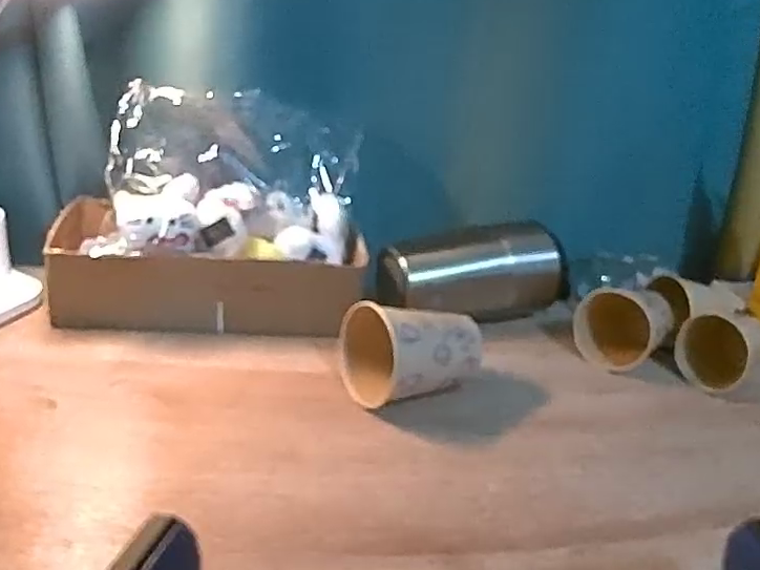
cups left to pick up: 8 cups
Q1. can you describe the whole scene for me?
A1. a wooden table sits in front of a blue-green backdrop, with a cardboard box on the left holding small white items and some clear plastic wrap. a shiny metal container lies behind a patterned paper cup that's on its side, and more paper cups are lying over on the right. two dark gripper tips poke in along the bottom edge.

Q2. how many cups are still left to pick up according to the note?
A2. 8 cups left

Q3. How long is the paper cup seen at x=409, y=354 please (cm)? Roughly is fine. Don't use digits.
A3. Ten centimetres.

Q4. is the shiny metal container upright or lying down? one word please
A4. lying

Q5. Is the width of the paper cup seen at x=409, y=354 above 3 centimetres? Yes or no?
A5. Yes.

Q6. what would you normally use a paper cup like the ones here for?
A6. it's normally used for holding a drink.

